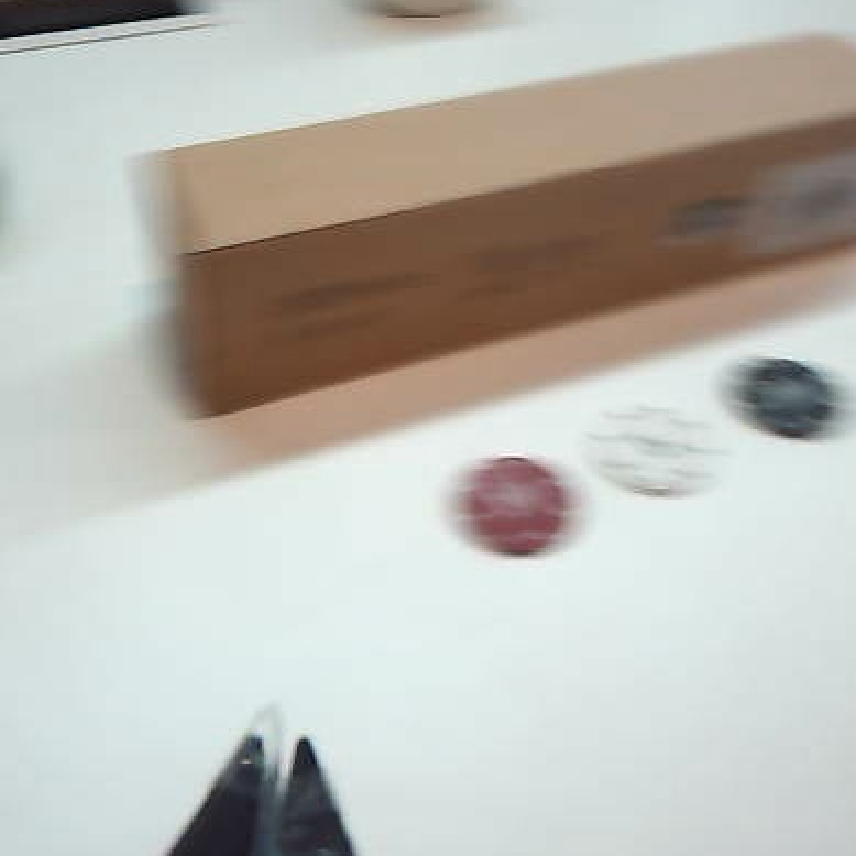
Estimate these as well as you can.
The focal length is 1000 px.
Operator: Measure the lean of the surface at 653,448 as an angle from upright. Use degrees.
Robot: approximately 90 degrees
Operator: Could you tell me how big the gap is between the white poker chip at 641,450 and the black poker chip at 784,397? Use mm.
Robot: approximately 19 mm
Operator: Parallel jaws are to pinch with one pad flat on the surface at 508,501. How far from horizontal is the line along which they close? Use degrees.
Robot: approximately 89 degrees
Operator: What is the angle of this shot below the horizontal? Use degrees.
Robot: approximately 46 degrees
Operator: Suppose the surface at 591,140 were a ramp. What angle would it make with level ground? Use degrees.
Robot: approximately 1 degree
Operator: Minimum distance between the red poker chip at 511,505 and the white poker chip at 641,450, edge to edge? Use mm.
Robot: approximately 18 mm
